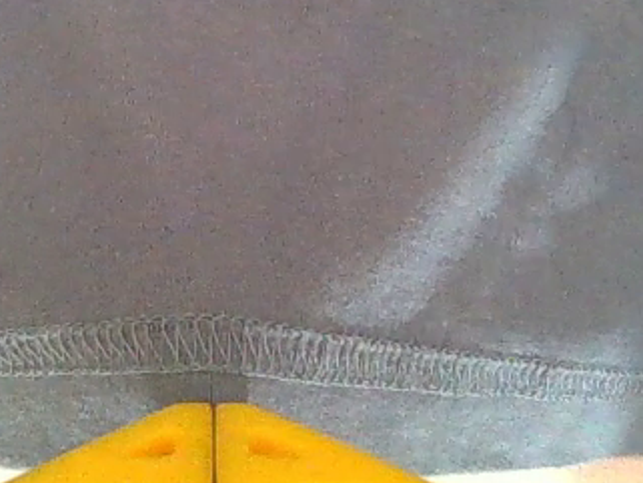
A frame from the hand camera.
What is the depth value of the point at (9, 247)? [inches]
6.4 in
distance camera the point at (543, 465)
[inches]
7.9 in
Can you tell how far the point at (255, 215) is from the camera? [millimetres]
168 mm
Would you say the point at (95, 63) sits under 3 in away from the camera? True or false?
false
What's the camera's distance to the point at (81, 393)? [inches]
6.5 in
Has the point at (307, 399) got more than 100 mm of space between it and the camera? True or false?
true
